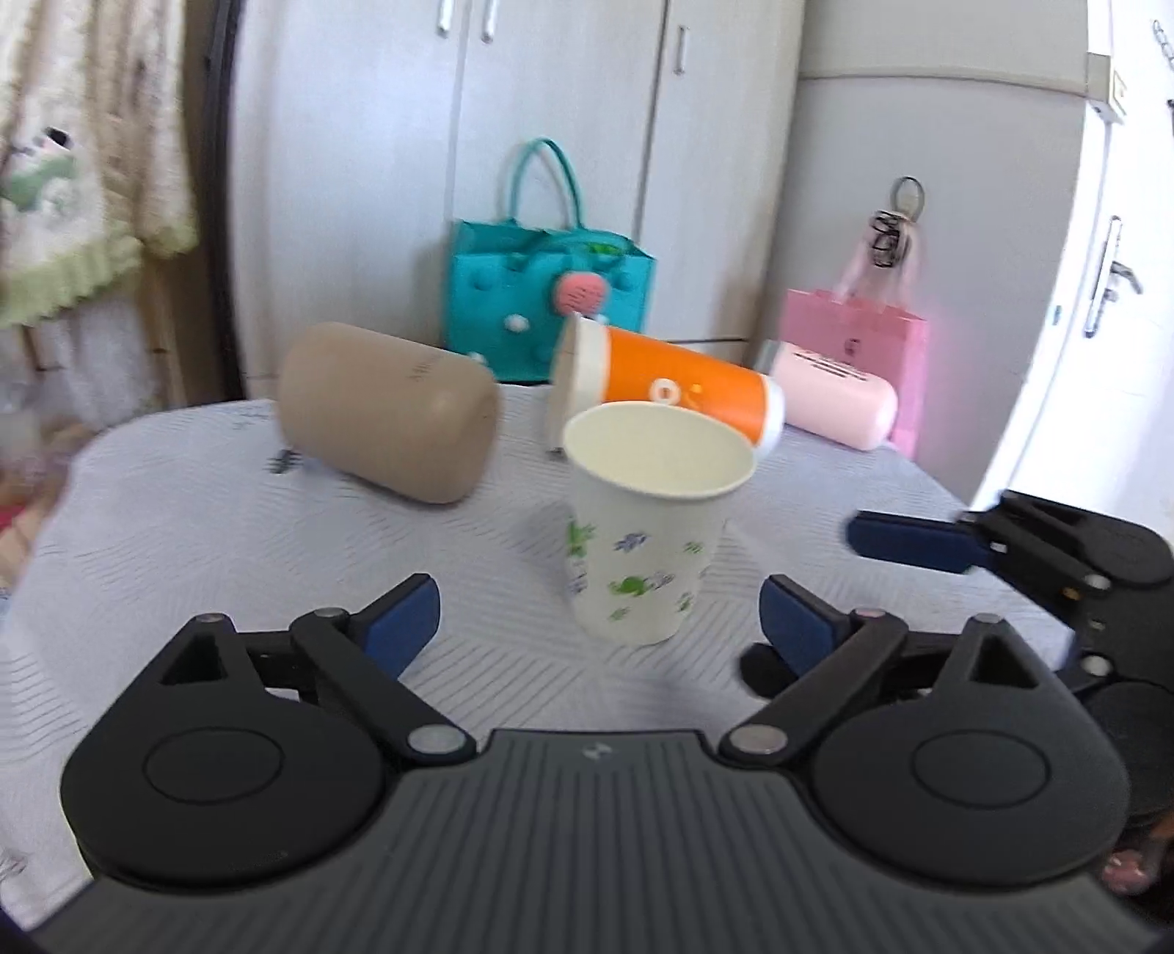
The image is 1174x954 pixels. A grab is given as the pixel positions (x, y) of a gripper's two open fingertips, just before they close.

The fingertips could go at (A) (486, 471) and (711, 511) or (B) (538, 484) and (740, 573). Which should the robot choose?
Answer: B

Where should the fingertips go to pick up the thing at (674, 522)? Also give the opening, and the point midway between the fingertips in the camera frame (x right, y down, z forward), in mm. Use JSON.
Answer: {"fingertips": [[532, 489], [758, 542]], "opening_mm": 90, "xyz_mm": [20, 24, 207]}

